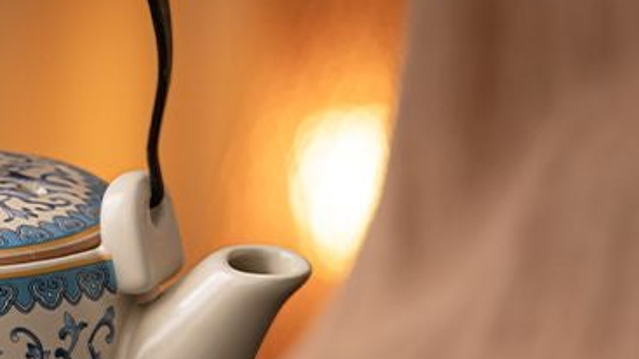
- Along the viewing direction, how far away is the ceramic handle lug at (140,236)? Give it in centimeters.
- 70.1 centimeters
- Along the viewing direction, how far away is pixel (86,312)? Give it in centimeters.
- 69.8 centimeters
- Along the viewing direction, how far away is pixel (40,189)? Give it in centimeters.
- 72.0 centimeters
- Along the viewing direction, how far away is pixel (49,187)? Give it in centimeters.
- 72.2 centimeters
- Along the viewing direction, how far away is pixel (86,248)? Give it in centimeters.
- 70.2 centimeters
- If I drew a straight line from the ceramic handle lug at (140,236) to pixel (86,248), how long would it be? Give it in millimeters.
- 11 millimeters
